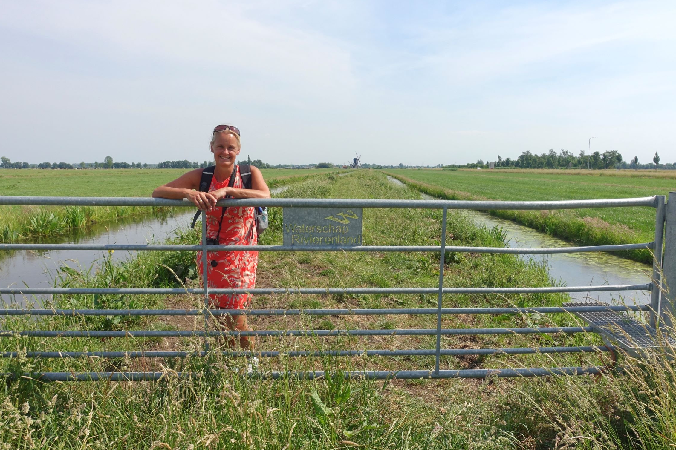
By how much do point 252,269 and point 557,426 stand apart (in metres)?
2.16

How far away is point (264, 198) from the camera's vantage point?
2909mm

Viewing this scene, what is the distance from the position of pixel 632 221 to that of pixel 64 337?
17.1m

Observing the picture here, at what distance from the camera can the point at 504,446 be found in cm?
218

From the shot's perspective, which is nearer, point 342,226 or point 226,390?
point 226,390

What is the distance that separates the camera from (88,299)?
18.6 feet

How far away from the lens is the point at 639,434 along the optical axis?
224cm

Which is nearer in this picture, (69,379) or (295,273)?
(69,379)

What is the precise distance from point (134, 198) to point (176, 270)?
4.82 metres

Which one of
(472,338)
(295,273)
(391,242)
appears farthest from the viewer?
(391,242)

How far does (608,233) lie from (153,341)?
41.7 feet

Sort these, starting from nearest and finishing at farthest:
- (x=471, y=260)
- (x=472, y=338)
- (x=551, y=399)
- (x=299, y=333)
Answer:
(x=551, y=399) < (x=299, y=333) < (x=472, y=338) < (x=471, y=260)

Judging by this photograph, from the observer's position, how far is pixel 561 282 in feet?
20.8

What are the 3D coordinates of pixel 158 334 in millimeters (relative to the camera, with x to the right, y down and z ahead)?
(-1225, 748, 2836)

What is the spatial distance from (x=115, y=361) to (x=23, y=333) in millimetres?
756

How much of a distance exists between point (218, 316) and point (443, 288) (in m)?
1.58

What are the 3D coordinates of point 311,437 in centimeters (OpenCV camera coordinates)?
(-13, 106, 207)

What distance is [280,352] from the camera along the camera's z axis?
7.30ft

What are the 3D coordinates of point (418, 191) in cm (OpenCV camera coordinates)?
(695, -291, 3517)

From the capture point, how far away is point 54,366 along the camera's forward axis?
3.08 m

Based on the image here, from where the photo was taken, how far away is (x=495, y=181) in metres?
55.9

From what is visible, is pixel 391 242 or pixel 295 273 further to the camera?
pixel 391 242

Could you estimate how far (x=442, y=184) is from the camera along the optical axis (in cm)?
4566
